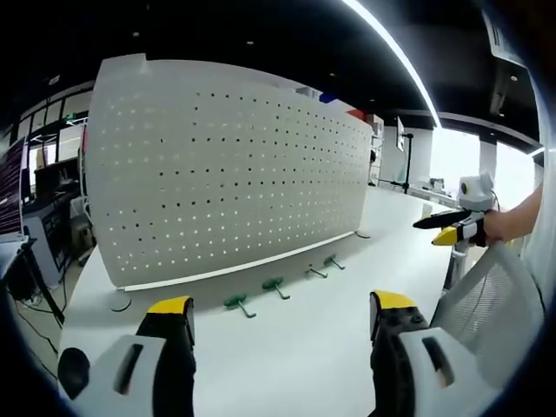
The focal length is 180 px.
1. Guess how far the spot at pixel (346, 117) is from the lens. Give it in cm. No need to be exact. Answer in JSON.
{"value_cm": 43}
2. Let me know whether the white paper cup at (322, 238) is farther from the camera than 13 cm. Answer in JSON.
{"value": null}
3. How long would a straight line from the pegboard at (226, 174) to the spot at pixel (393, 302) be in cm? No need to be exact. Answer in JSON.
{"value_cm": 29}
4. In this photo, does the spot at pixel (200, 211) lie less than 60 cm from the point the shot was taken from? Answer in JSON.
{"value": true}
